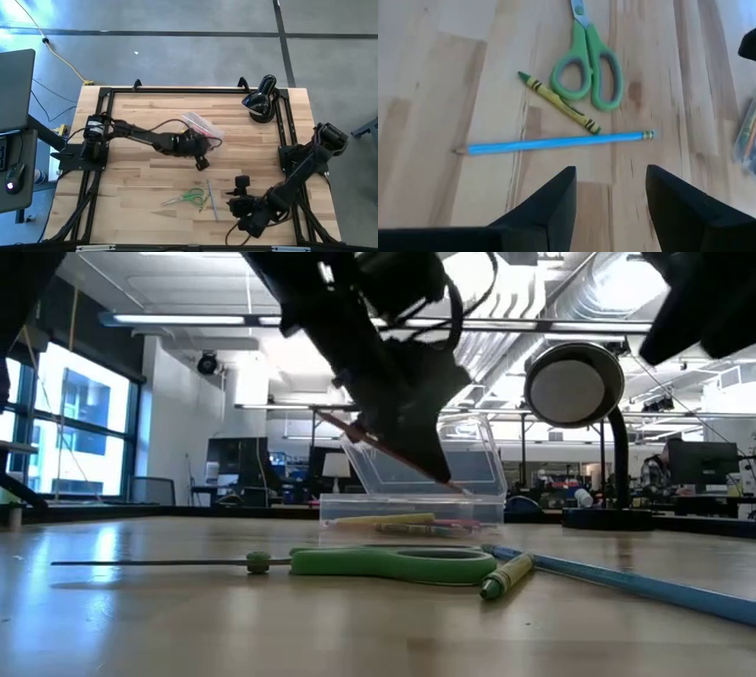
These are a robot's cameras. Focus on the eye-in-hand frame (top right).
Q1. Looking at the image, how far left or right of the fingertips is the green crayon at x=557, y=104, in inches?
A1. 1.5 inches left.

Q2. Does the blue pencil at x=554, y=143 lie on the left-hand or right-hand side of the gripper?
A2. Left.

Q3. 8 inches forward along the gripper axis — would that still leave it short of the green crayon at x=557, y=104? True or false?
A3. False.

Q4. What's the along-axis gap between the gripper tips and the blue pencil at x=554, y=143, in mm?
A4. 99 millimetres.

